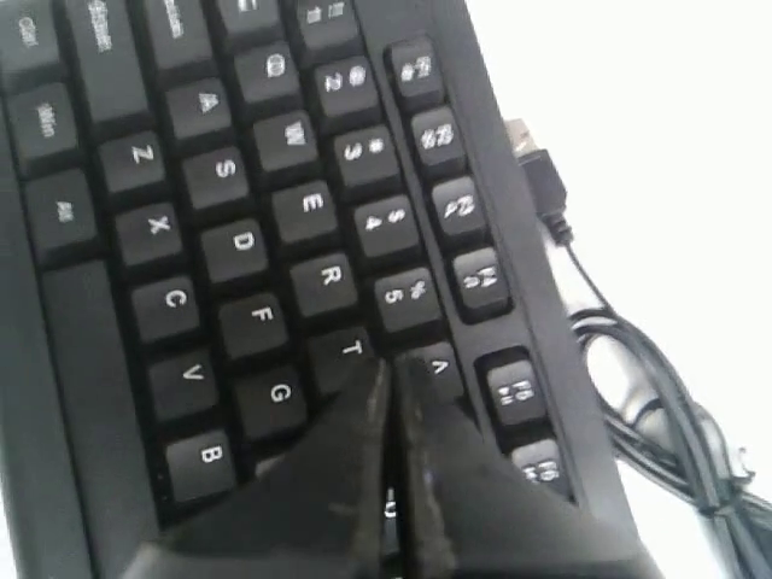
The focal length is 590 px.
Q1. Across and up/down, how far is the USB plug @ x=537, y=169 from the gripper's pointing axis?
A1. right: 4.3 centimeters, then up: 4.0 centimeters

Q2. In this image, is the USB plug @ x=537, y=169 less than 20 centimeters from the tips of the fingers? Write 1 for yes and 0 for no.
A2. 1

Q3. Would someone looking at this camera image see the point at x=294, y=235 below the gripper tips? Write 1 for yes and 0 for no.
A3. 0

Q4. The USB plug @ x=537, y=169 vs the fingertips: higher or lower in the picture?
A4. higher

